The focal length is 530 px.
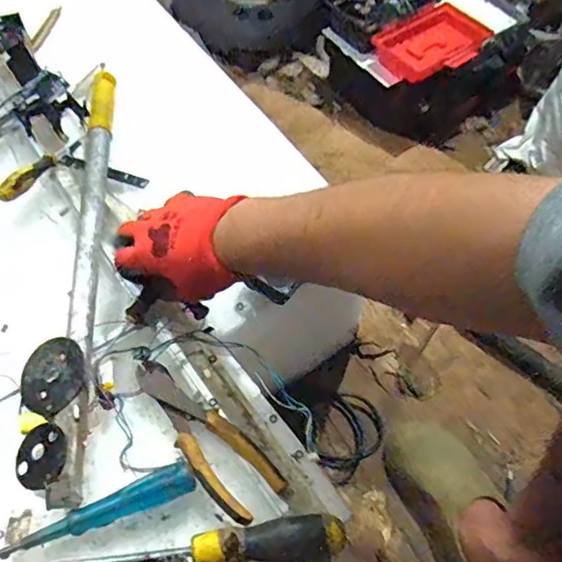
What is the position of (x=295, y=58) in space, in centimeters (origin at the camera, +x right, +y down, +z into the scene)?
(3.0, -49.7, 127.9)

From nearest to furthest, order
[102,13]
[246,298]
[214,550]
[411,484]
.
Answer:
[214,550], [246,298], [411,484], [102,13]

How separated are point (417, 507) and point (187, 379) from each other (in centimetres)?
42.1

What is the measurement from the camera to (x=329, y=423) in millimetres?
778

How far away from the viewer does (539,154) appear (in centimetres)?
109.1

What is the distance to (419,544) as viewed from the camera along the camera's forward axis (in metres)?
0.69

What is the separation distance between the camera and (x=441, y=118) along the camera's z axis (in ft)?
3.65

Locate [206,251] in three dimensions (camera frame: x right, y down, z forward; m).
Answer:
(-0.060, -0.022, 0.426)

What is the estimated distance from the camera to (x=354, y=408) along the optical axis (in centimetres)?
79.5

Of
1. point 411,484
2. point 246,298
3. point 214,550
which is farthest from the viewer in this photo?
point 411,484

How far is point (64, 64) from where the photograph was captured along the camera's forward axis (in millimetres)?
757

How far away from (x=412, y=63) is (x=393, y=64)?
3.3 centimetres

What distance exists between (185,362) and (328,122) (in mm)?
798

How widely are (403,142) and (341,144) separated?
0.12 m

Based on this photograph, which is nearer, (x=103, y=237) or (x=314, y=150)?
(x=103, y=237)

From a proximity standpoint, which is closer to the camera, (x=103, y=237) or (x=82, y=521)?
(x=82, y=521)

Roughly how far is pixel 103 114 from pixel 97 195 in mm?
120

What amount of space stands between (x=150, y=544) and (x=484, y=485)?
47.5 centimetres

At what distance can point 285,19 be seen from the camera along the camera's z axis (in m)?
1.25

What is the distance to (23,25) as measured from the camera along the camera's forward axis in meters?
0.79

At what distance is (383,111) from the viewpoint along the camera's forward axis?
113.0 cm

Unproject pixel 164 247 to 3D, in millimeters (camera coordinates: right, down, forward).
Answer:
(-98, -26, 447)
